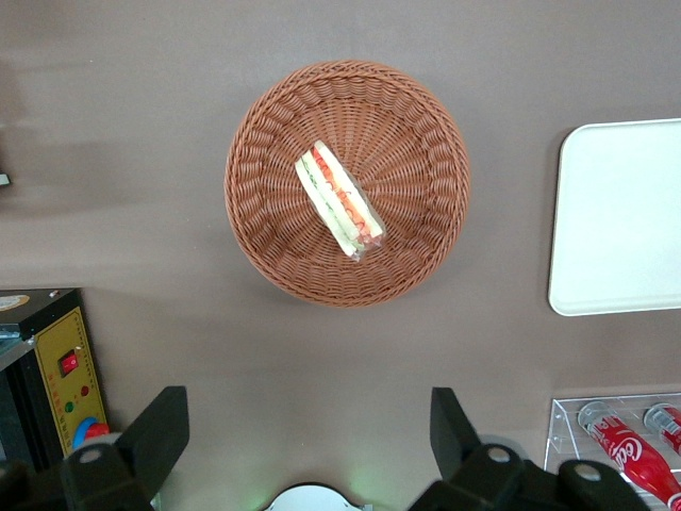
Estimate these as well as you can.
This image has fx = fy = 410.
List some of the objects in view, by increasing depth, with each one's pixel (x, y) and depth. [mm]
- wrapped sandwich: [336, 197]; 459 mm
- black and yellow machine: [51, 400]; 498 mm
- brown wicker basket: [407, 152]; 521 mm
- red soda can: [634, 457]; 555 mm
- white rectangular tray: [617, 240]; 574 mm
- white rectangular tray: [566, 440]; 668 mm

